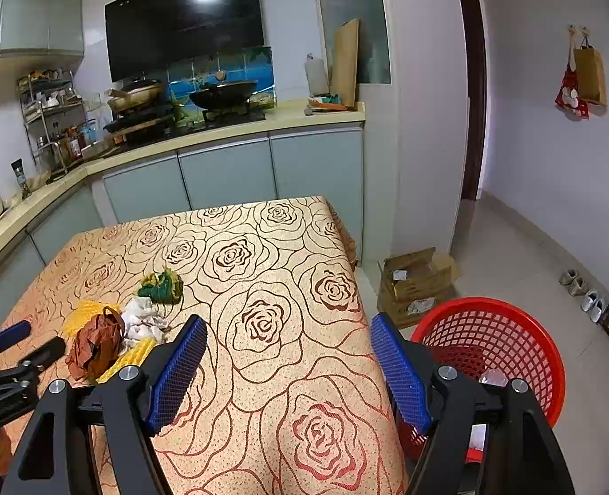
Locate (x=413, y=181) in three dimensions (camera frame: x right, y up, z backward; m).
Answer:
(0.391, 0.232, -0.900)

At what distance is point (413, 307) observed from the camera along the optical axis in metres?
1.02

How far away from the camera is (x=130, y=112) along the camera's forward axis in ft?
3.16

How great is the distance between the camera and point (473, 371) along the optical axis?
0.32 m

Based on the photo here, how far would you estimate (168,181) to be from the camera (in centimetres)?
98.6

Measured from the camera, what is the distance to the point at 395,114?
77.5 centimetres

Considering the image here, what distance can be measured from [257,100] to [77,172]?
101.5 centimetres

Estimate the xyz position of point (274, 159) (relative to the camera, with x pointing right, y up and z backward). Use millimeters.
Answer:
(-117, 349, -1037)

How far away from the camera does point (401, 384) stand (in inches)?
3.23

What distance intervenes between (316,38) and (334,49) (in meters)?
0.32

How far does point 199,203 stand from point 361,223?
0.74m

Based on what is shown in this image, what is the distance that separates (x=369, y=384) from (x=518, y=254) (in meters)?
1.77

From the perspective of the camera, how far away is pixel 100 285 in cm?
36.4

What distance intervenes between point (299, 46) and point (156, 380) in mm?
1661

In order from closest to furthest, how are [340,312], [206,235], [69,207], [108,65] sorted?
1. [340,312]
2. [206,235]
3. [69,207]
4. [108,65]

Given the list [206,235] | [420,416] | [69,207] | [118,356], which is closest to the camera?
[420,416]

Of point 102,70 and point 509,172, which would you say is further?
point 509,172

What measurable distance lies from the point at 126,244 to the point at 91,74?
1.45 metres

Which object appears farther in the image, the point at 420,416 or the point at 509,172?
the point at 509,172

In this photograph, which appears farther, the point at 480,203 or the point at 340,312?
the point at 480,203

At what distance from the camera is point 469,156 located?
6.109 ft

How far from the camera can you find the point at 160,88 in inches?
39.33

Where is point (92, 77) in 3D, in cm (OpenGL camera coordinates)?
(-123.2, 101.8, -100.7)
